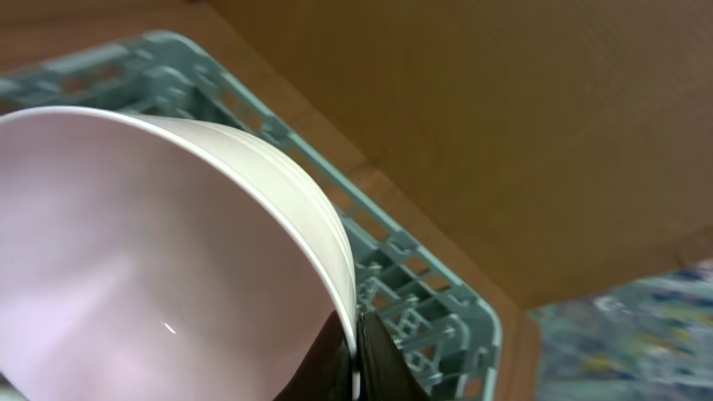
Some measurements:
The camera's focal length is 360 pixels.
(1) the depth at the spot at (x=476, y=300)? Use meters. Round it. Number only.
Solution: 0.41
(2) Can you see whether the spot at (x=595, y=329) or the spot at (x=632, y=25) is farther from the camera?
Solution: spot at (x=595, y=329)
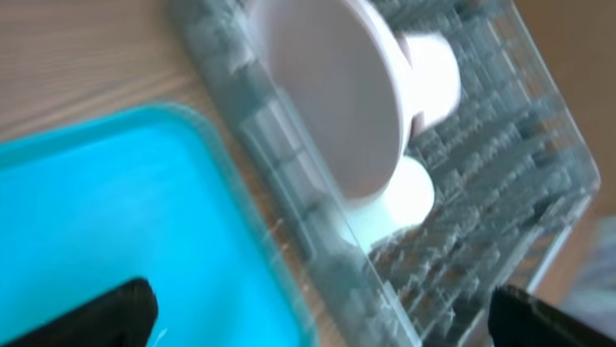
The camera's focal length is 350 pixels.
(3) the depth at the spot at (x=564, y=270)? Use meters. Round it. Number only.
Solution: 0.60
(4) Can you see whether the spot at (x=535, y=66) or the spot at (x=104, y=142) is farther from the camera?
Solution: spot at (x=535, y=66)
